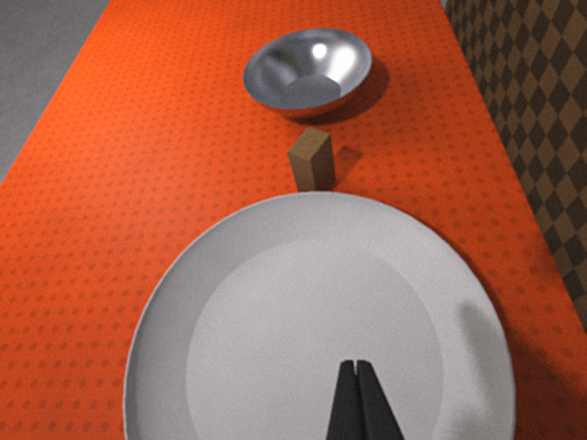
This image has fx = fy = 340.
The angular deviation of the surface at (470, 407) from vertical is 62 degrees.
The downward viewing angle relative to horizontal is 56 degrees.
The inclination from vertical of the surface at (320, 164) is 0 degrees.
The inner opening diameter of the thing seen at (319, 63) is 13.9 cm.
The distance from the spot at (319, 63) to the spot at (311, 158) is 20.3 cm.
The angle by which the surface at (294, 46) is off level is 55 degrees.
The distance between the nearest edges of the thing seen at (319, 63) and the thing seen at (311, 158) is 4.4 cm.
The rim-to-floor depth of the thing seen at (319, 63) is 3.8 cm.
